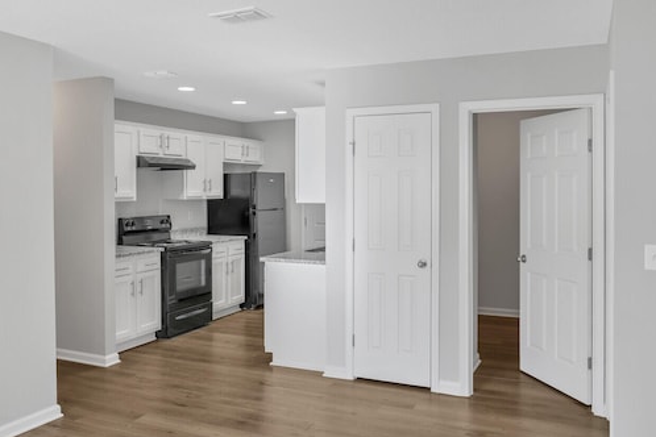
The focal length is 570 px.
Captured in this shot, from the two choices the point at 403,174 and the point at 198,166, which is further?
the point at 198,166

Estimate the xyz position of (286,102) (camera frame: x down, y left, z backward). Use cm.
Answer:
(-131, 47, -634)

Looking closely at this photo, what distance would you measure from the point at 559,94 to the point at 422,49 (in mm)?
988

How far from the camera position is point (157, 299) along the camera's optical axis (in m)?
5.83

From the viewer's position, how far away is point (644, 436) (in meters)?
2.84

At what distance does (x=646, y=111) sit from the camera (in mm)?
2804

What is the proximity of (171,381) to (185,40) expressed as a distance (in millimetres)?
2654

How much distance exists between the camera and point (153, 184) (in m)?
6.65

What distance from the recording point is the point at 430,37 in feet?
11.9

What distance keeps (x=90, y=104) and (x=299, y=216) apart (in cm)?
348

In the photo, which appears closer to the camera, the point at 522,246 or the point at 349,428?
the point at 349,428

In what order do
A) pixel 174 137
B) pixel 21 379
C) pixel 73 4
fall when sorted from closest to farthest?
pixel 73 4, pixel 21 379, pixel 174 137

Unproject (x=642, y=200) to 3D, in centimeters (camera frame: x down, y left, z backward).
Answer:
(-9, -155, -282)

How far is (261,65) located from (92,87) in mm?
1649

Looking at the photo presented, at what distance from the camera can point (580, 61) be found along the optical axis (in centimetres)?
385

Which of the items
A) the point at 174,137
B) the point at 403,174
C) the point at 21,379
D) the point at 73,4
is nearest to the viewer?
the point at 73,4

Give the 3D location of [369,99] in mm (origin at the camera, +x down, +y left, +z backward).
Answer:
(-942, -328, -4466)

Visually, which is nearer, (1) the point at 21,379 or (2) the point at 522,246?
(1) the point at 21,379

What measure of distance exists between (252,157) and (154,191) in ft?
5.34

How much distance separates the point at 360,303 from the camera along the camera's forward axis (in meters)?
4.59

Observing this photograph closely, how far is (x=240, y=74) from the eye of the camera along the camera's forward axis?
4778 millimetres

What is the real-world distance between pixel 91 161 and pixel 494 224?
4551mm

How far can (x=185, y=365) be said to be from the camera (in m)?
5.03
